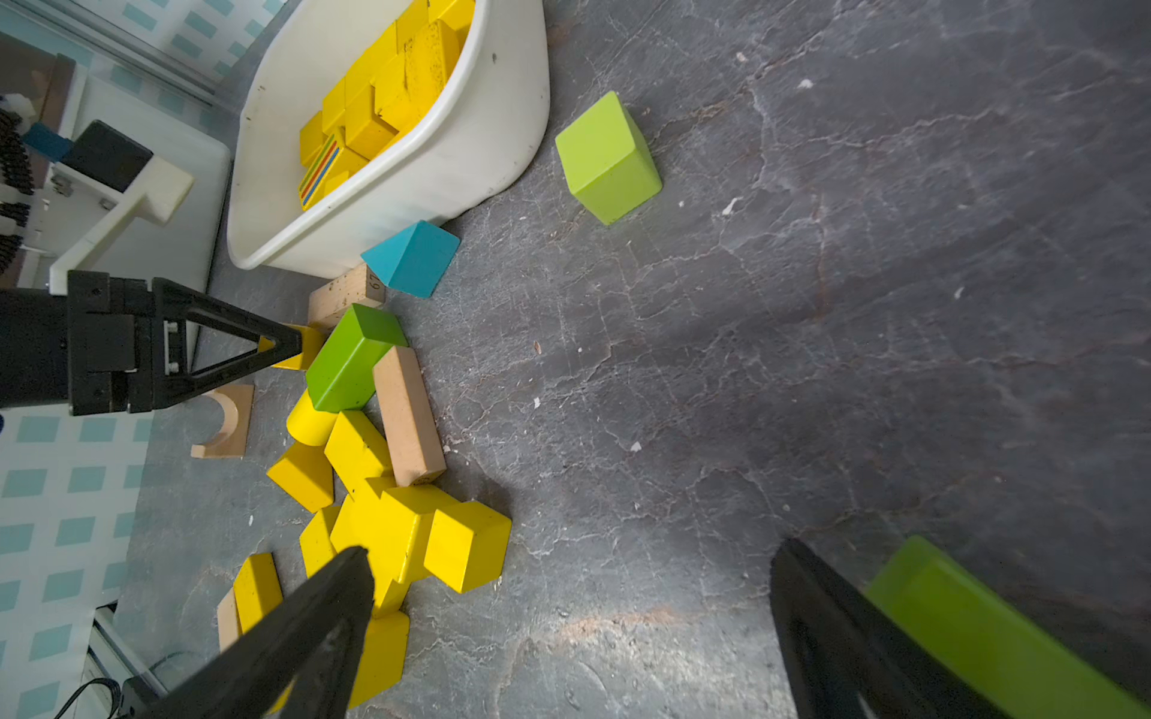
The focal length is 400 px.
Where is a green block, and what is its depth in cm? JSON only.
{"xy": [605, 156], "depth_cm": 15.6}
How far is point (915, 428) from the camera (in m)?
0.118
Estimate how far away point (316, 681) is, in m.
0.082
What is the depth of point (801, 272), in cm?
14.0
